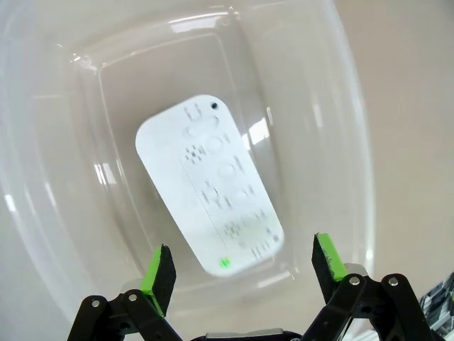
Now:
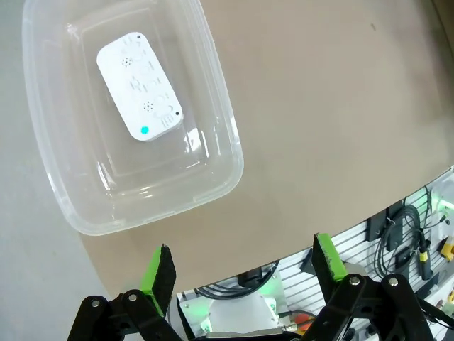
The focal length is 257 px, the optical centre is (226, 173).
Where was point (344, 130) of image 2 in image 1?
[433, 211]
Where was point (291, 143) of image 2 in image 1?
[385, 236]
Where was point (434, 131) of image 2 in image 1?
out of view
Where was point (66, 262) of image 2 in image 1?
hidden
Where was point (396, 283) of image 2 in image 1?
on the gripper
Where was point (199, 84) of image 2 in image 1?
[293, 170]
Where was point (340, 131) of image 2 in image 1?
[430, 213]
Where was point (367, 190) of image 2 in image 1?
[436, 266]
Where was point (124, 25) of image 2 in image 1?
[174, 61]
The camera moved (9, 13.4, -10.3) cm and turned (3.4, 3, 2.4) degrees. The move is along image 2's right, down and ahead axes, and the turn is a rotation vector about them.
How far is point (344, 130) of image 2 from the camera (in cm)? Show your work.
Match in image 1: (433, 211)
Lens distortion: too large to triangulate
Depth ≈ 40.3 cm
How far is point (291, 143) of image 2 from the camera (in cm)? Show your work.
Match in image 1: (385, 236)
Lens distortion: too large to triangulate
Depth ≈ 38.7 cm
